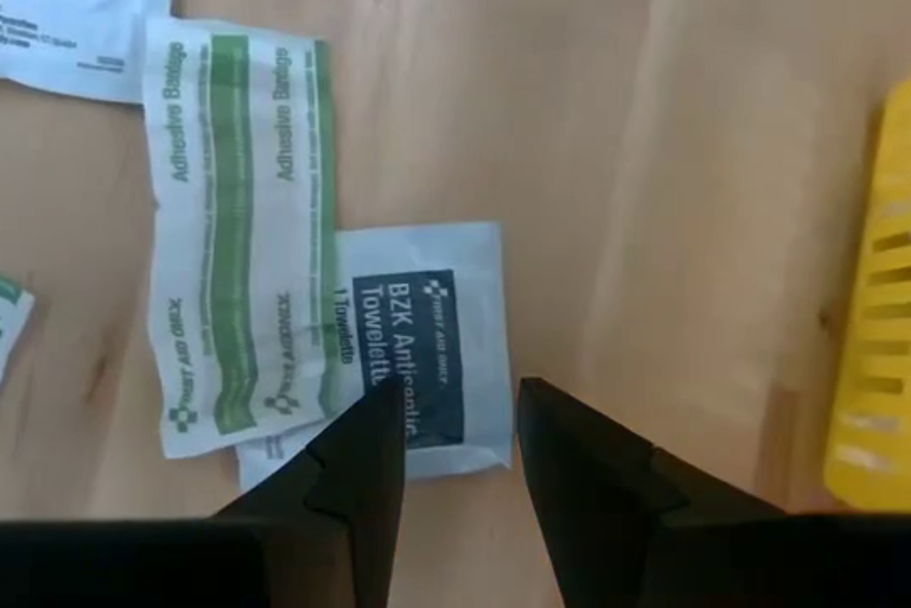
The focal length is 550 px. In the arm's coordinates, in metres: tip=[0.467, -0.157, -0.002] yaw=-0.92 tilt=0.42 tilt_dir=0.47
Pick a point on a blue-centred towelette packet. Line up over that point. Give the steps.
Blue-centred towelette packet: pixel (434, 345)
Spot straight below the gripper: (470, 396)
Gap right in the image ≈ -0.008 m
Gap up in the image ≈ 0.010 m
Image right, in the arm's axes = (cos(yaw), sin(yaw)) = (cos(-0.92), sin(-0.92)) = (0.606, -0.796)
Image up, in the arm's axes = (-sin(yaw), cos(yaw)) = (0.796, 0.606)
Move = gap right × image right + gap up × image up = -0.008 × (0.606, -0.796) + 0.010 × (0.796, 0.606) = (0.003, 0.012) m
New position = tip + move = (0.467, -0.157) + (0.003, 0.012) = (0.470, -0.145) m
Distance to move = √(0.003² + 0.012²) = 0.012 m
Lined up to begin with (within 0.02 m)? 0.012 < 0.02, so yes
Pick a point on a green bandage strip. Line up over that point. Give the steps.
Green bandage strip: pixel (242, 237)
Spot straight below the gripper: (470, 396)
Gap right in the image ≈ -0.046 m
Gap up in the image ≈ 0.031 m
Image right, in the arm's axes = (cos(yaw), sin(yaw)) = (cos(-0.92), sin(-0.92)) = (0.606, -0.796)
Image up, in the arm's axes = (-sin(yaw), cos(yaw)) = (0.796, 0.606)
Move = gap right × image right + gap up × image up = -0.046 × (0.606, -0.796) + 0.031 × (0.796, 0.606) = (-0.003, 0.055) m
New position = tip + move = (0.467, -0.157) + (-0.003, 0.055) = (0.464, -0.102) m
Distance to move = √((-0.003)² + 0.055²) = 0.055 m
Lined up to begin with (within 0.02 m)? 0.055 ≥ 0.02, so no
